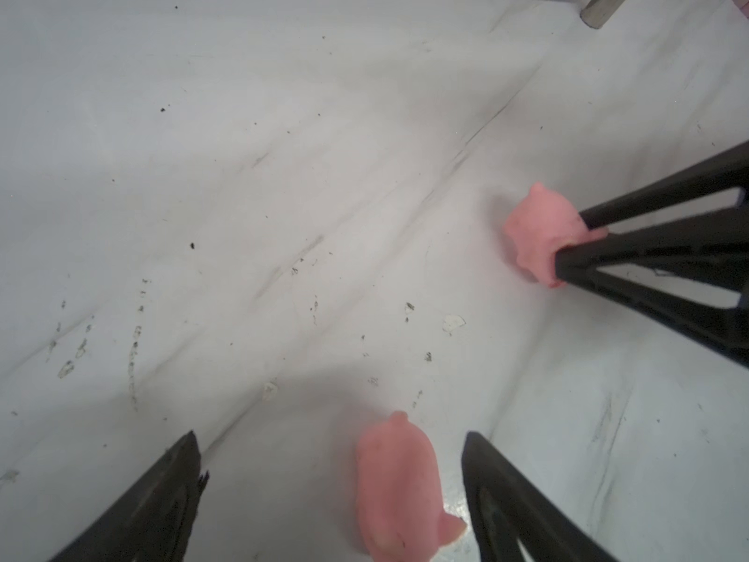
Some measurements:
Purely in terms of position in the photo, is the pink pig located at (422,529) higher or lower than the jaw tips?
Lower
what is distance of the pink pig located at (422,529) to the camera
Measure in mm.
97 millimeters
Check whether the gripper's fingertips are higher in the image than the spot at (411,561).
Yes
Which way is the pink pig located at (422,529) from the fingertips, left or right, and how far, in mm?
Right: 28 millimeters
